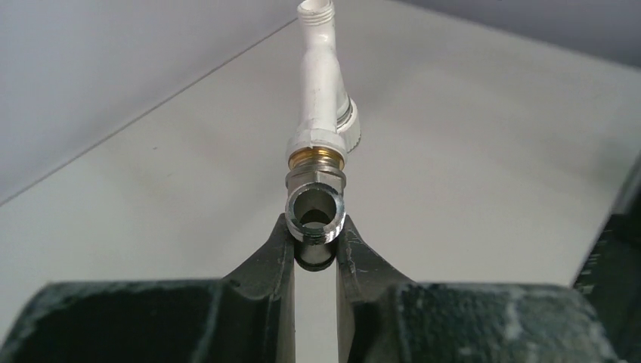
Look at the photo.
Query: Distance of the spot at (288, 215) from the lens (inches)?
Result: About 4.4 inches from the camera.
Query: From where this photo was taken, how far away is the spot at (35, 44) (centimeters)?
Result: I'd estimate 48.6 centimeters.
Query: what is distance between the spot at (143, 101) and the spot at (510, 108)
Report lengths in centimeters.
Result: Looks like 67.2 centimeters.
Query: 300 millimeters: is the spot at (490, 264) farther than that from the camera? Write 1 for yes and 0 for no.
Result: 1
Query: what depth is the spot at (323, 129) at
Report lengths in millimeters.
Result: The spot at (323, 129) sits about 142 millimeters away.
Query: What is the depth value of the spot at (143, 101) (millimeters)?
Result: Roughly 639 millimeters from the viewpoint.
